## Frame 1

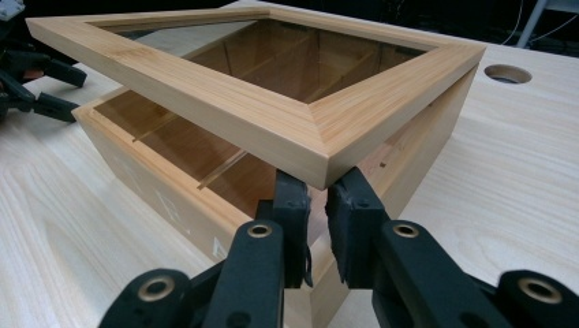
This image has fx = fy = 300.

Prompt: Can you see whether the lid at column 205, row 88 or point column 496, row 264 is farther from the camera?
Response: Point column 496, row 264

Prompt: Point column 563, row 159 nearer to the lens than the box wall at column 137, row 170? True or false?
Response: False

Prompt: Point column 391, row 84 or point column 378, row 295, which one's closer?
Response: Point column 378, row 295

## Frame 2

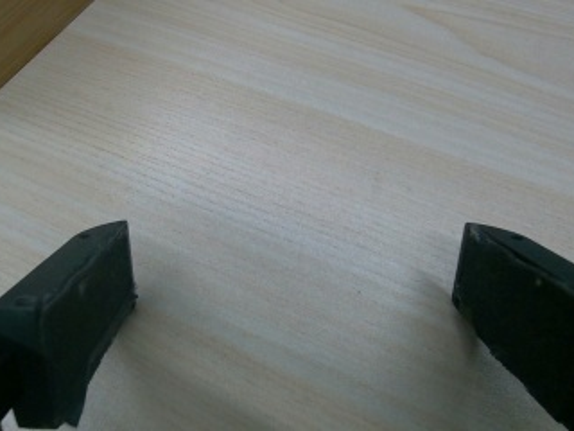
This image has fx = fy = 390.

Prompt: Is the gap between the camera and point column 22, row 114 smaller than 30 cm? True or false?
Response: True

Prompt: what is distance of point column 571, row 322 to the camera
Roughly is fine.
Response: 6 cm

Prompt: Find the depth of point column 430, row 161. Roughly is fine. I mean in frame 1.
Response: 24 cm

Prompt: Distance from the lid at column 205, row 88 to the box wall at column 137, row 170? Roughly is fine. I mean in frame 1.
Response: 11 cm

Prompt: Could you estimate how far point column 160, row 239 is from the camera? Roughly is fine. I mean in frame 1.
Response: 23 cm

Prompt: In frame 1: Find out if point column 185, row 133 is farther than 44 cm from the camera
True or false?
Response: False

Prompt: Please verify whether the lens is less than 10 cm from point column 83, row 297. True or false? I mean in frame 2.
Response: True

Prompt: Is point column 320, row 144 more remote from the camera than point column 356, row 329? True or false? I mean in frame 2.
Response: True

